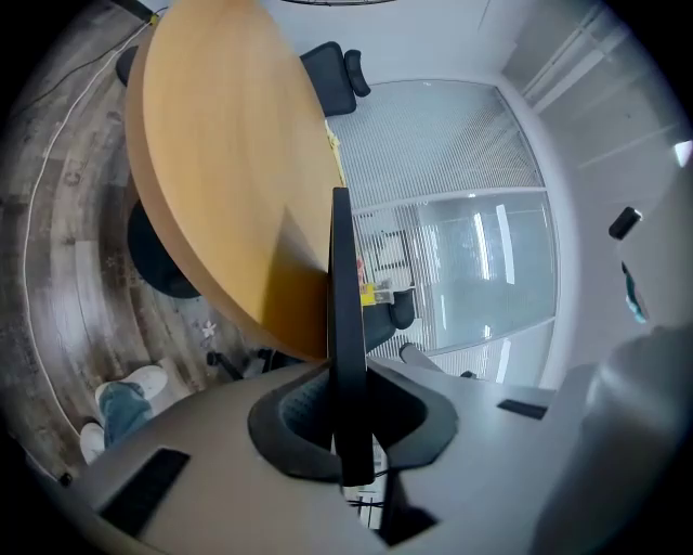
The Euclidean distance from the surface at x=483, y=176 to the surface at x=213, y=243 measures 1.433 metres.
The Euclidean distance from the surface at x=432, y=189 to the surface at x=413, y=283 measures 0.629 metres.
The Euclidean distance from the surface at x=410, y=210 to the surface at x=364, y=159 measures 0.458 metres.
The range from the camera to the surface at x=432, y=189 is 0.908 metres.
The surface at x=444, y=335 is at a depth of 1.032 metres.
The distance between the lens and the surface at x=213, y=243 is 0.074 metres.
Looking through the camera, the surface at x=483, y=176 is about 0.833 metres away.
